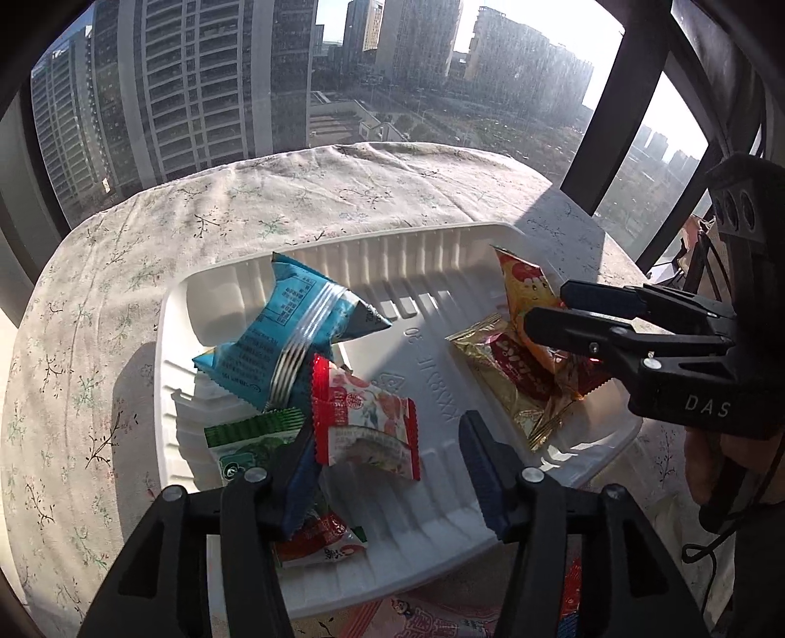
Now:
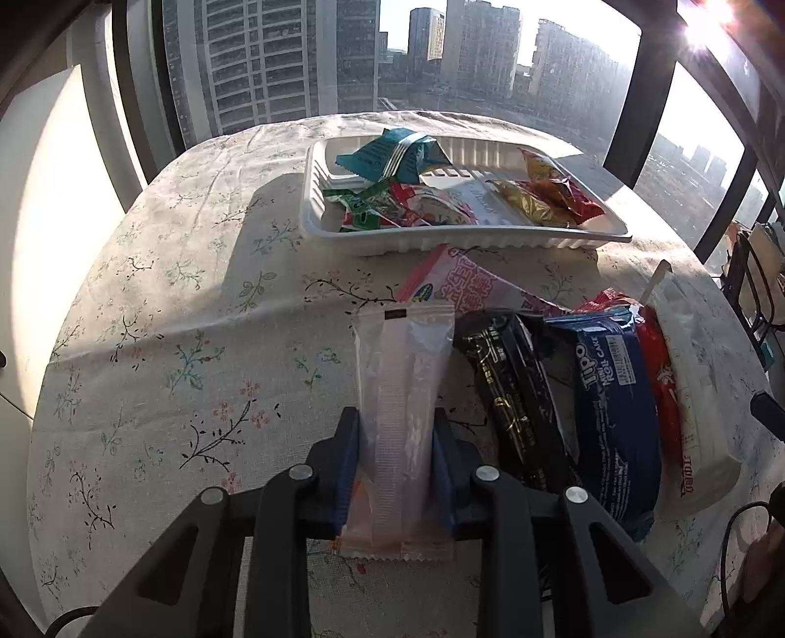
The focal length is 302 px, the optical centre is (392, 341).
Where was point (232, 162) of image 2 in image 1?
[95, 286]
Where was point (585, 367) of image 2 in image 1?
out of view
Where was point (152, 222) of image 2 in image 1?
[30, 413]
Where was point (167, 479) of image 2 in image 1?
out of view
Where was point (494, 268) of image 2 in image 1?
hidden
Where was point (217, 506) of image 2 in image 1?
on the gripper
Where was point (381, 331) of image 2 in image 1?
out of view
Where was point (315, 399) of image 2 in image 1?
out of view
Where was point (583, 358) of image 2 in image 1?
out of view
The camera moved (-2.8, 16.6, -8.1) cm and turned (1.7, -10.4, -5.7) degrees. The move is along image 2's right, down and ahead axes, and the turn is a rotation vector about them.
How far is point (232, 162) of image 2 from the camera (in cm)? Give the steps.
In image 1: (95, 286)
Lens distortion: too large to triangulate
Depth: about 30.8 cm
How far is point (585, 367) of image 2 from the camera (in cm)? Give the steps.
In image 1: out of view, so can't triangulate
Depth: about 11.1 cm
